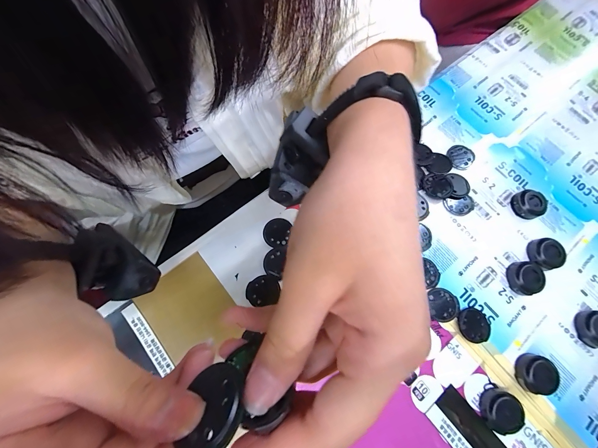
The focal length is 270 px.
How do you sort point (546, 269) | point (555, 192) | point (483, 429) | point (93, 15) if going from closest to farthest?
point (93, 15)
point (483, 429)
point (546, 269)
point (555, 192)

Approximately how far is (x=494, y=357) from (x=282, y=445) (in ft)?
0.778

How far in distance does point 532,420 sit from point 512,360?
4.5 centimetres

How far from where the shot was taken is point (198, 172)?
286mm

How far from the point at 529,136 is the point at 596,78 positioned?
5.73 inches

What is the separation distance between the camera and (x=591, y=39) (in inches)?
14.91

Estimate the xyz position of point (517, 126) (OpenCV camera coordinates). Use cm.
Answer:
(25.8, -11.5, 31.9)

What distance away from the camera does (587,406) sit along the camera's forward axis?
0.754 feet

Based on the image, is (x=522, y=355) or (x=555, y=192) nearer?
(x=522, y=355)

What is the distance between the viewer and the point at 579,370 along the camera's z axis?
0.778ft

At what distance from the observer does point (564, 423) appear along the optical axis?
224 mm

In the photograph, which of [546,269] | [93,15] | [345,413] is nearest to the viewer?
[345,413]

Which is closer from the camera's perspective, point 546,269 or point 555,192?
point 546,269

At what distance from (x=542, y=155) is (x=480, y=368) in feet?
0.819

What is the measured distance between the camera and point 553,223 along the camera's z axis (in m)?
0.283

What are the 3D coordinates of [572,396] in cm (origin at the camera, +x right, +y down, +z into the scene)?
(23.5, 14.8, 23.2)

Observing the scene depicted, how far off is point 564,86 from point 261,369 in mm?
491

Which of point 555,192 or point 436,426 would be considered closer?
point 436,426

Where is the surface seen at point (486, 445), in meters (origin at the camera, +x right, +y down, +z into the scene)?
(0.149, 0.176, 0.215)

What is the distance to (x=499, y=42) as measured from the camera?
1.182 feet

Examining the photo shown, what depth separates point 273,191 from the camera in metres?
0.174

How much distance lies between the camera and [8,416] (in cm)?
8.1

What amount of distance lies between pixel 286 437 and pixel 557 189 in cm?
37.1
